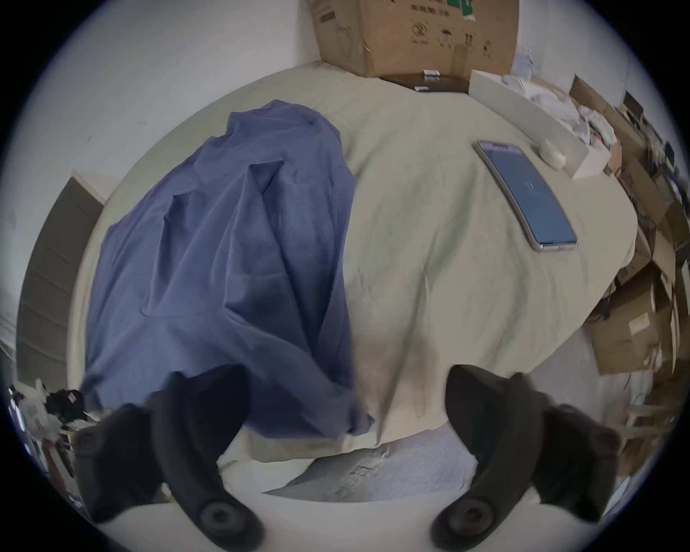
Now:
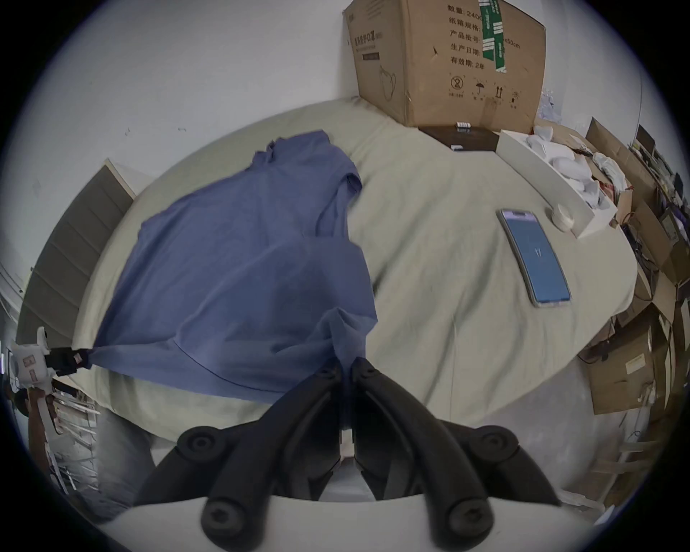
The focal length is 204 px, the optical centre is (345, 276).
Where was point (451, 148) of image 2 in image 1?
[415, 89]
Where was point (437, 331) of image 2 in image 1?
[401, 287]
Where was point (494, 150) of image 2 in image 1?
[466, 92]
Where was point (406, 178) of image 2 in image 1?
[361, 118]
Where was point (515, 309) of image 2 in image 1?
[510, 253]
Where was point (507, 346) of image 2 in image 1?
[506, 303]
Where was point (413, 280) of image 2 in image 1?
[364, 223]
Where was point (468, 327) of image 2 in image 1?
[446, 279]
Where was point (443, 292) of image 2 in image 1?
[407, 234]
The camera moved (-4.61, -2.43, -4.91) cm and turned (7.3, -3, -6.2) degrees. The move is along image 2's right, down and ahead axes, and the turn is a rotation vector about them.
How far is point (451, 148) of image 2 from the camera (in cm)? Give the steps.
Match in image 1: (415, 89)
Lens distortion: too large to triangulate
Depth ≈ 35.5 cm
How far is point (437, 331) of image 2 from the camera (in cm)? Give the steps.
Match in image 1: (401, 287)
Lens distortion: too large to triangulate
Depth ≈ 18.0 cm
